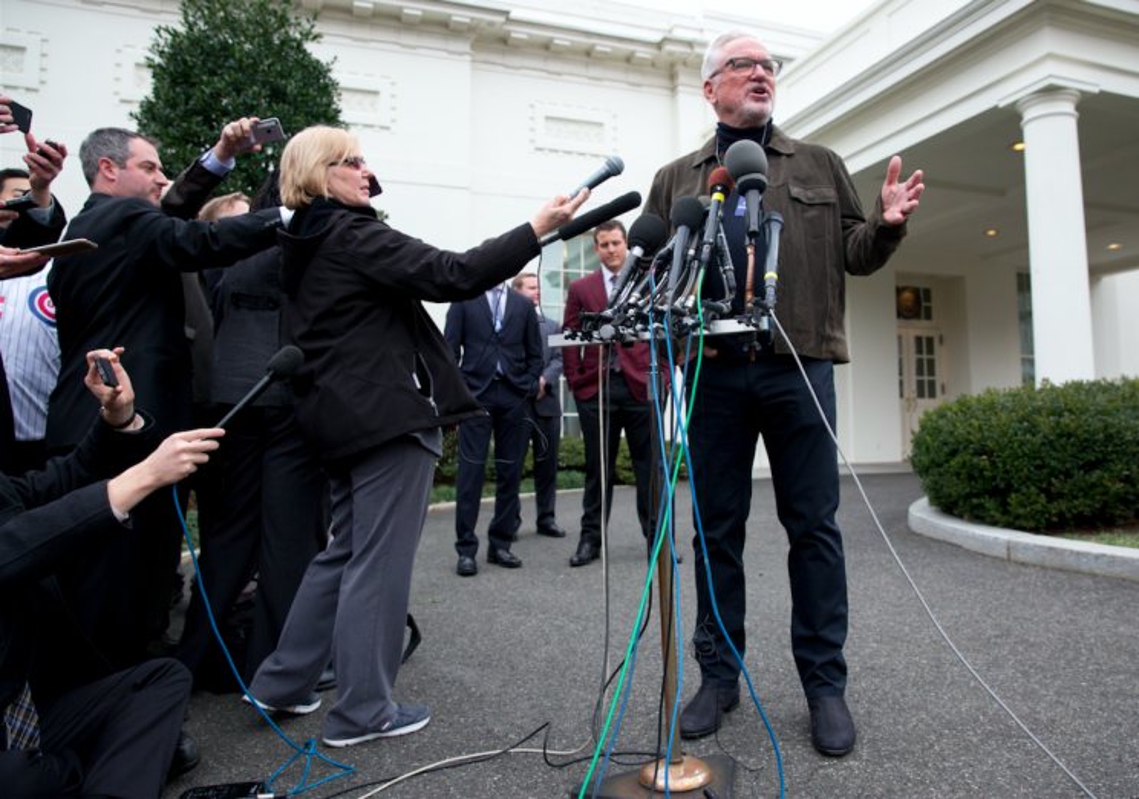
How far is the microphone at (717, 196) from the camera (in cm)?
192.1
